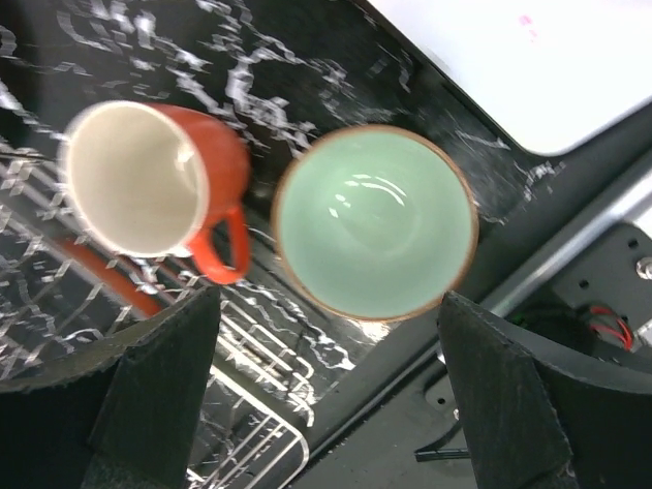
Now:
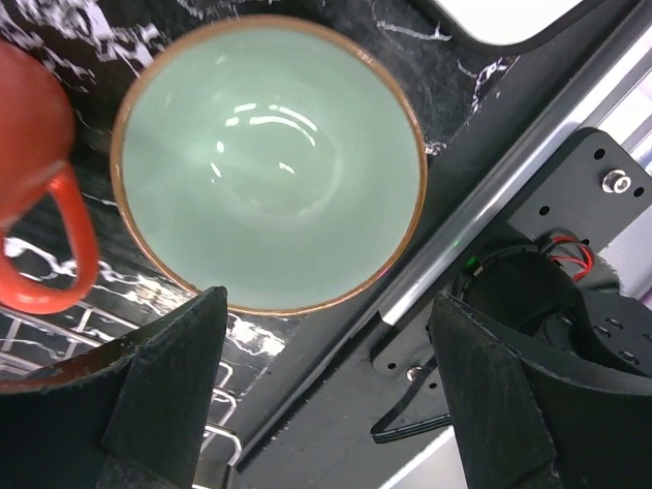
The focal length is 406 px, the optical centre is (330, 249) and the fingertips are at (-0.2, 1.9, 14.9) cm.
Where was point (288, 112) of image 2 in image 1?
[388, 182]
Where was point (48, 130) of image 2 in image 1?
[239, 177]
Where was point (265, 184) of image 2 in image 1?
[364, 228]
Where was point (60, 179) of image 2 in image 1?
[234, 208]
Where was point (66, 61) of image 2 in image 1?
[255, 138]
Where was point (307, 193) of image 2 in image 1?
[392, 239]
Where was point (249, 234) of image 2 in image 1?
[347, 264]
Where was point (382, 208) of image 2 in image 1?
[445, 256]
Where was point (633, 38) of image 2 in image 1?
out of view
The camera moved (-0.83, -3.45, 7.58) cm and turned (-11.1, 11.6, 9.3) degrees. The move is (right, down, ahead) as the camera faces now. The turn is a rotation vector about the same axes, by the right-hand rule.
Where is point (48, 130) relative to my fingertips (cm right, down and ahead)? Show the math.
Match in image 1: (239, 177)
Lens distortion: small
Corrected for the turn = (239, 177) rotated by (11.1, -11.6, -9.3) degrees = (120, 108)
Shift in x = 120 - 48 = 72 px
Pixels from centre = 120 - 330 = -210 px
Depth = (focal length * move right - pixels from centre * move ahead) / shift = (406 * (-0.83) - (-210) * 7.58) / 72 = (-336.98 - (-1591.8)) / 72 = 1254.82 / 72 = 17.4 cm
Right of the camera: about -12.3 cm
Down from the camera: about -5.2 cm
From the fingertips = (right, down, depth) - fingertips = (-12.3, -5.2, 17.4) - (-0.2, 1.9, 14.9) = (-12.1, -7.1, 2.5) cm
Between the fingers? no
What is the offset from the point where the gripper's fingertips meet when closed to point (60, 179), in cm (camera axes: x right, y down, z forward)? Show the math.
Match in image 1: (234, 208)
Lens distortion: small
Corrected for the turn = (234, 208) rotated by (11.1, -11.6, -9.3) degrees = (123, 145)
Shift in x = 123 - 60 = 63 px
Pixels from centre = 123 - 330 = -207 px
Depth = (focal length * move right - pixels from centre * move ahead) / shift = (406 * (-0.83) - (-207) * 7.58) / 63 = (-336.98 - (-1569.06)) / 63 = 1232.08 / 63 = 19.6 cm
Right of the camera: about -13.3 cm
Down from the camera: about -3.4 cm
From the fingertips = (right, down, depth) - fingertips = (-13.3, -3.4, 19.6) - (-0.2, 1.9, 14.9) = (-13.1, -5.3, 4.7) cm
Between the fingers? no
